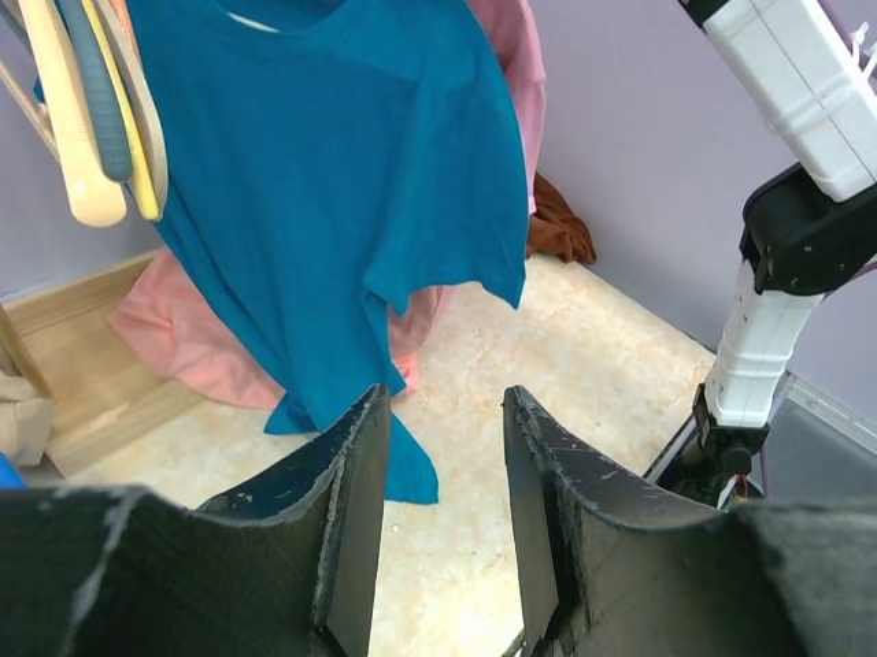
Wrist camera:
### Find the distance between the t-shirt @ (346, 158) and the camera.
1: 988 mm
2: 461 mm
2

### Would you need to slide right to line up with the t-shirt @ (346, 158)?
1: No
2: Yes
1

